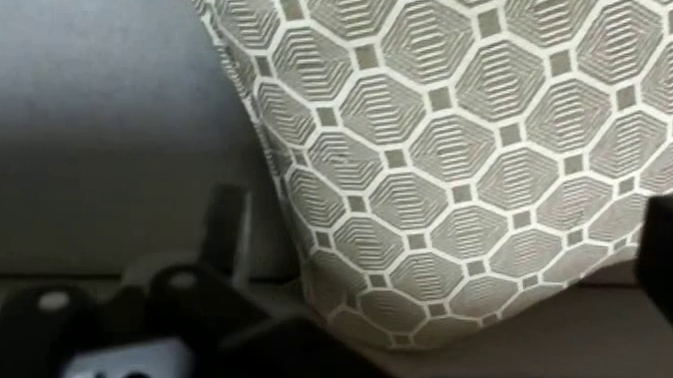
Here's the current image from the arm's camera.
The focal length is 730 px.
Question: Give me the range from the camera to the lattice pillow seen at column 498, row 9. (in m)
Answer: 0.368

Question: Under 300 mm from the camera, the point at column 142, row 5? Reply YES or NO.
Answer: NO

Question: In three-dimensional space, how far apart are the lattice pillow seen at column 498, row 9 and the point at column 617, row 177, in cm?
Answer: 13.4

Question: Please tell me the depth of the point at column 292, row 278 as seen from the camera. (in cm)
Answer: 59.9

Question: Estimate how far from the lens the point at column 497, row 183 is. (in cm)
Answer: 42.4

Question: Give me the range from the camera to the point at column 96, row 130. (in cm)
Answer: 50.3

